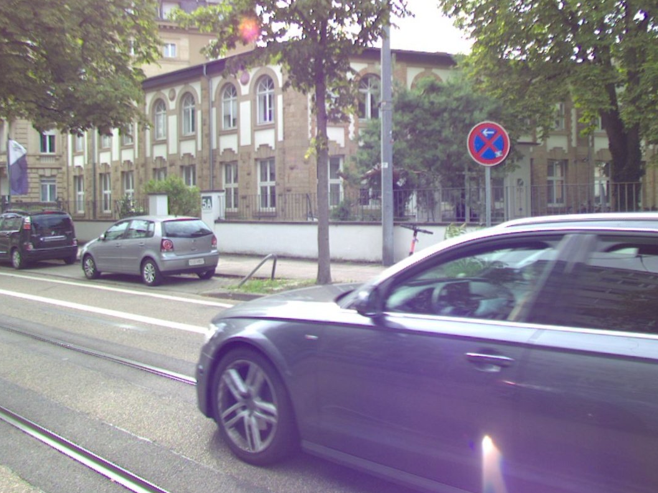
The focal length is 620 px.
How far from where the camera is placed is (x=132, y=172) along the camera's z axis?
1308 inches

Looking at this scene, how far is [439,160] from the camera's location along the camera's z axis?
19.8 meters

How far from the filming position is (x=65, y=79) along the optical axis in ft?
76.4

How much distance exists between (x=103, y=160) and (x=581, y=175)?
25.8m

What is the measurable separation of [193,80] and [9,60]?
379 inches

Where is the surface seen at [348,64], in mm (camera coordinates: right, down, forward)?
(336, -3030, 10476)

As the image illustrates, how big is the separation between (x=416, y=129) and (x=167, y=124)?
15529mm

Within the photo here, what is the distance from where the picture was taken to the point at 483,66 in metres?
20.8

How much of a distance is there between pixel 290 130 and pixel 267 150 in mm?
1591

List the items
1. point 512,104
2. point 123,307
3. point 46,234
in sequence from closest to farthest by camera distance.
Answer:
point 123,307 → point 46,234 → point 512,104

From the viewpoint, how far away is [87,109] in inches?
763

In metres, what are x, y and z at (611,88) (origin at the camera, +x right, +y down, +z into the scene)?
(9.45, -5.16, 20.68)

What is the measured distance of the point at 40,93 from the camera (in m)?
19.9

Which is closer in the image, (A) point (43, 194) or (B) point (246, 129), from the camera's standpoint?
(B) point (246, 129)

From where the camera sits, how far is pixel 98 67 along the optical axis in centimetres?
2391

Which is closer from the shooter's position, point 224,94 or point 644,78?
point 644,78

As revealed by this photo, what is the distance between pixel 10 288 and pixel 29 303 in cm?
303

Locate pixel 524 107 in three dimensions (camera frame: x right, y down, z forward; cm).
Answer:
(629, -435, 1987)

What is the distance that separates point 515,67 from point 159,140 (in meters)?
18.0

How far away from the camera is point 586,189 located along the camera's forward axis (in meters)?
30.5

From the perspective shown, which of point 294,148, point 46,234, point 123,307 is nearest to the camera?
point 123,307

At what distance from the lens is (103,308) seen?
32.3ft

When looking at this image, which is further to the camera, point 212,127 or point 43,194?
point 43,194
